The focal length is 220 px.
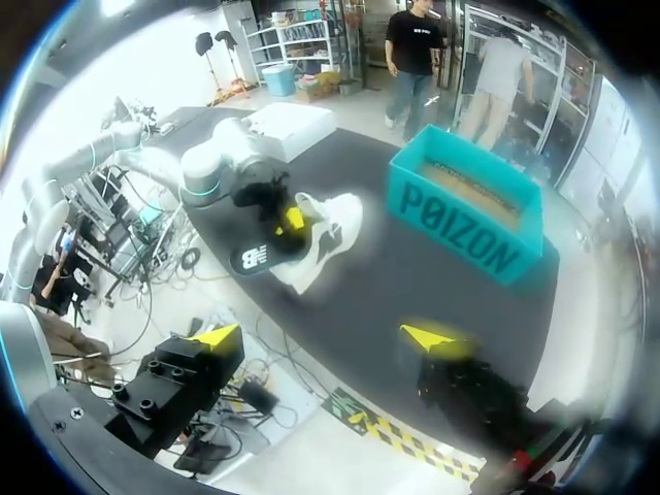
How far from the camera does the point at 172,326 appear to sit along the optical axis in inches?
49.20

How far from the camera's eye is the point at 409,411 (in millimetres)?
316

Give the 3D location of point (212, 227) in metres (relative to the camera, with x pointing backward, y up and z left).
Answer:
(-0.626, 0.072, 0.347)

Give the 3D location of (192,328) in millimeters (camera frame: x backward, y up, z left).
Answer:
(-1214, -528, 879)

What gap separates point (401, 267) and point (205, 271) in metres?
1.44

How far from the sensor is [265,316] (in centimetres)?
122.1

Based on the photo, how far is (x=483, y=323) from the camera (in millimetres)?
376

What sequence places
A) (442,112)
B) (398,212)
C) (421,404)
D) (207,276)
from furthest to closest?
1. (442,112)
2. (207,276)
3. (398,212)
4. (421,404)

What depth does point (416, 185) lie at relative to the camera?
429 millimetres

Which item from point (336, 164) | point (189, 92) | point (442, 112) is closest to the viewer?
point (336, 164)

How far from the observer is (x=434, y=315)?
411 mm

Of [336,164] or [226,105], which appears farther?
[226,105]

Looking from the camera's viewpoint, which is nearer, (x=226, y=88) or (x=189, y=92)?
(x=189, y=92)

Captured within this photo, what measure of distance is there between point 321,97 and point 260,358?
138.70 inches

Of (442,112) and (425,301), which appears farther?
(442,112)

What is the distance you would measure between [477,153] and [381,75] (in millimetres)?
4753

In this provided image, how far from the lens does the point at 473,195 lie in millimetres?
549

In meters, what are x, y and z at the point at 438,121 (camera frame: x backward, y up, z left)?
(-2.186, 1.688, -1.519)

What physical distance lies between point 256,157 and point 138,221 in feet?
7.01

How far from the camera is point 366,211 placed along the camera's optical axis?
0.57 meters

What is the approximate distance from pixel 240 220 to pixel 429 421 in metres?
0.71

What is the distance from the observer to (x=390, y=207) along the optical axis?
1.802 feet

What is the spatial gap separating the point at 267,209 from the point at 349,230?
0.19 meters
